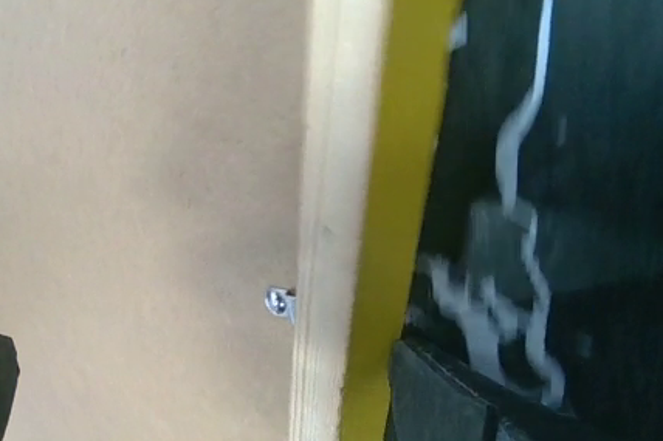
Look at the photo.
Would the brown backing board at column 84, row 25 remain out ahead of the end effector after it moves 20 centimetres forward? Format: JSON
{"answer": false}
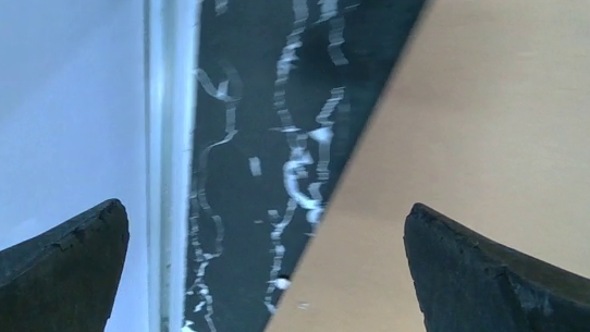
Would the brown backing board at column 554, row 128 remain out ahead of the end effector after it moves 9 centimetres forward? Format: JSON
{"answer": false}
